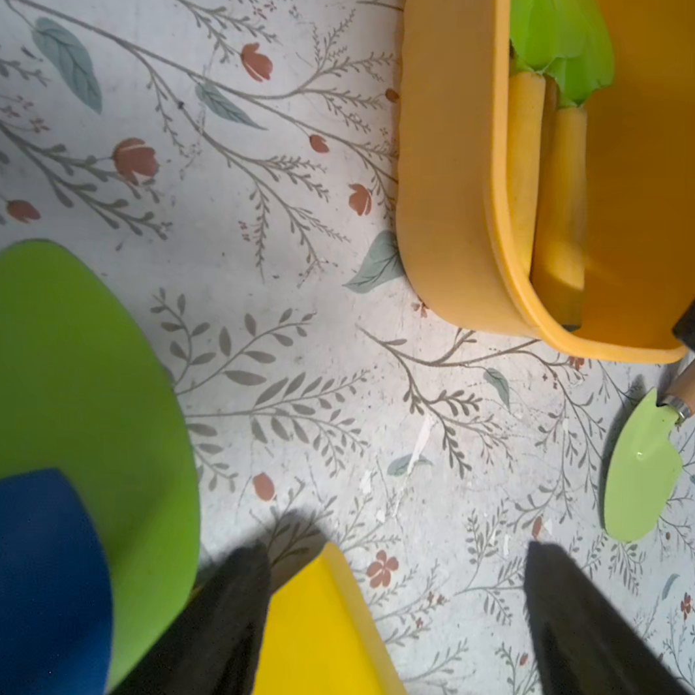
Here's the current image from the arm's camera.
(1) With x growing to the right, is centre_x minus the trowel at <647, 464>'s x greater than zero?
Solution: no
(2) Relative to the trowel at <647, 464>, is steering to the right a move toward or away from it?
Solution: toward
